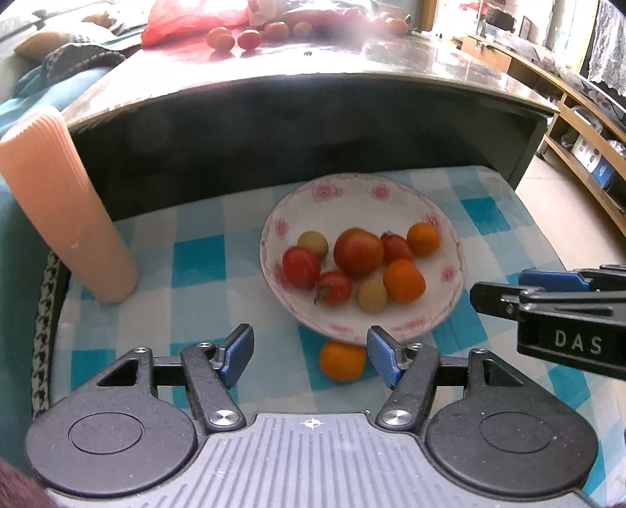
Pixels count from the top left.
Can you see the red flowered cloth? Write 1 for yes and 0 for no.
0
Point to the plate.
<450, 250>
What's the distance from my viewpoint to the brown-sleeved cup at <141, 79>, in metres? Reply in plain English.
I don't see any brown-sleeved cup in this image.
Between the spot at pixel <479, 337> and the spot at pixel <214, 470>, which is further from where the shot was taken? Reply in plain English.
Between the spot at pixel <214, 470> and the spot at pixel <479, 337>, the one lying at greater depth is the spot at pixel <479, 337>.
Is a big tomato in the frame? Write 1 for yes and 0 for no.
1
What depth would a depth sensor at the camera report for the spot at pixel <172, 236>, in metres? Reply in plain English.
The depth of the spot at pixel <172, 236> is 0.286 m.
How far does the camera sit from the loose orange fruit at <342, 360>, in metres? Reply in plain English.
In this image, the depth of the loose orange fruit at <342, 360> is roughly 0.196 m.
